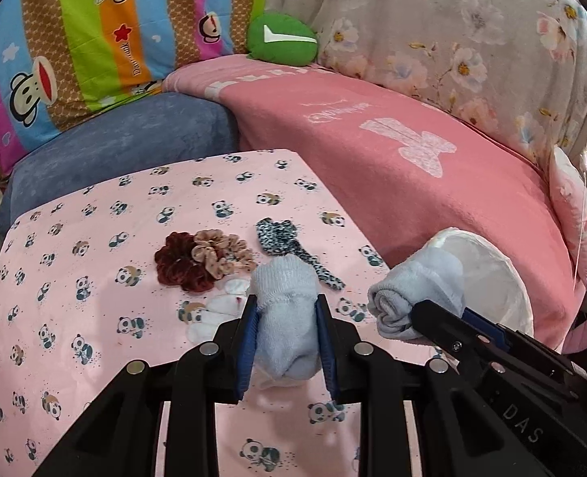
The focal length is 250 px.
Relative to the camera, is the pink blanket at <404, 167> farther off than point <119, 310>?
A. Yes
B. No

A.

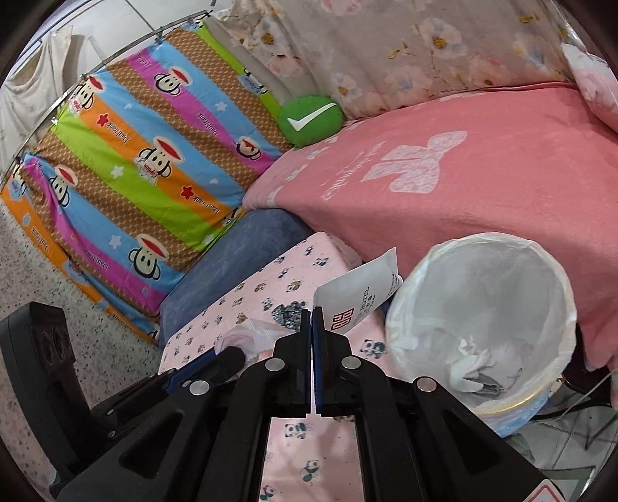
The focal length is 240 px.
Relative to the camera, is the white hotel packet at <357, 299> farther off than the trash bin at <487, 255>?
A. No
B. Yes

A.

